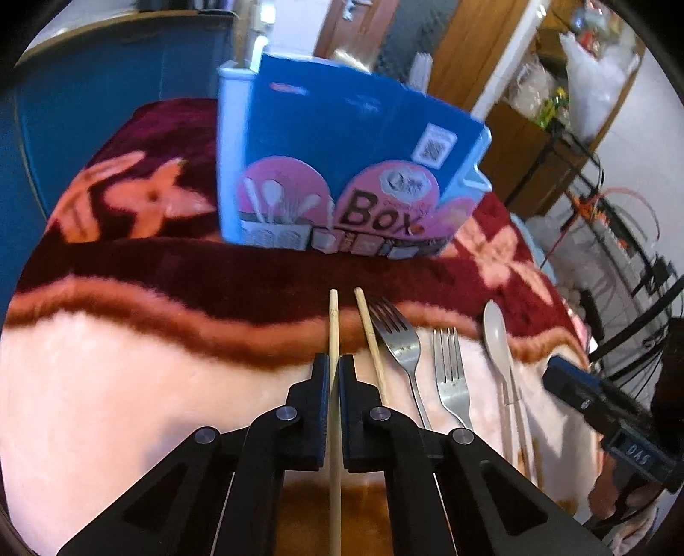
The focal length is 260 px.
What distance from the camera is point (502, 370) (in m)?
0.16

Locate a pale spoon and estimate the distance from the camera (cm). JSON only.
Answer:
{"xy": [496, 338], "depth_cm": 16.8}

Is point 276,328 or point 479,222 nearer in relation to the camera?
point 276,328

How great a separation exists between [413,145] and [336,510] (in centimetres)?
17.9

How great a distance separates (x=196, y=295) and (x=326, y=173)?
0.10 meters

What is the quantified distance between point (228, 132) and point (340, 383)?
4.97 inches

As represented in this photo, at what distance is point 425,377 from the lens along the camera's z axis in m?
0.14

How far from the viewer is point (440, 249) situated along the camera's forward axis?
214mm

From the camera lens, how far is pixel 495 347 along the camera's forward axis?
0.16 metres

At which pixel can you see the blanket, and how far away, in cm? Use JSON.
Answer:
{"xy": [128, 385], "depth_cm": 9.4}

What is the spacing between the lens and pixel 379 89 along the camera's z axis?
89 mm

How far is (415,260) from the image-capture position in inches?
7.87

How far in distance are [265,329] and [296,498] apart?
0.09 metres

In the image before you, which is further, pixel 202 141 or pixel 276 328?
pixel 202 141

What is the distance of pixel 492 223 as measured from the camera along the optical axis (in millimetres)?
298

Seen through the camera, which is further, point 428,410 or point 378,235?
point 378,235

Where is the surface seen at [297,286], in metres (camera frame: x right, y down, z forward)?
(-0.023, -0.003, 0.154)

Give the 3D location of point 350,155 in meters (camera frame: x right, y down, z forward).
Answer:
(0.007, -0.067, 0.117)

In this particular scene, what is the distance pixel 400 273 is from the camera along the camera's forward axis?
0.611 ft

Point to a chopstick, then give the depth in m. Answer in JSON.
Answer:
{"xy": [334, 325], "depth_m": 0.141}

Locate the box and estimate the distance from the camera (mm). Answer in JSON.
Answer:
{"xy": [342, 171], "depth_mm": 125}
